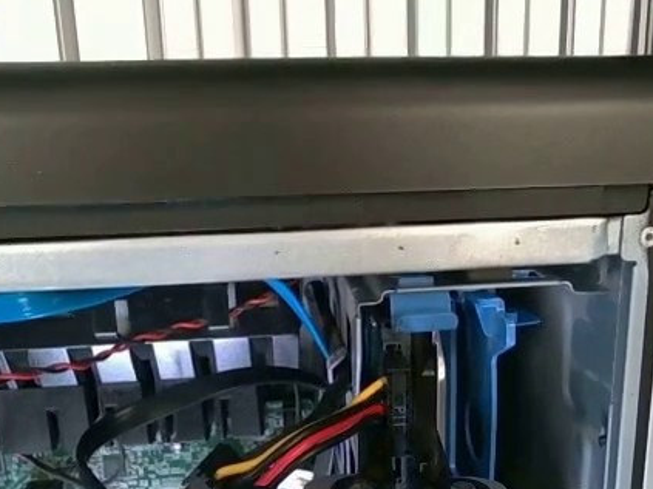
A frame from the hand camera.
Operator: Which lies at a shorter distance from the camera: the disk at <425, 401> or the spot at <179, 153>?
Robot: The spot at <179, 153> sits closer.
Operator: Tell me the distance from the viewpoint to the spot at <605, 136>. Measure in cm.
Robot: The spot at <605, 136> sits about 14.0 cm away.
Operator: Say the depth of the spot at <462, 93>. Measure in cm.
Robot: 13.9 cm from the camera.
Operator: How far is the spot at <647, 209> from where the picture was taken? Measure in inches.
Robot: Depth: 5.7 in.
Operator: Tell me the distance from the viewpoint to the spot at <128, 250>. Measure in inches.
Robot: Close to 5.3 in.
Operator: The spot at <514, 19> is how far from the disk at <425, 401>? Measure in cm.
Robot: They're about 21.9 cm apart.
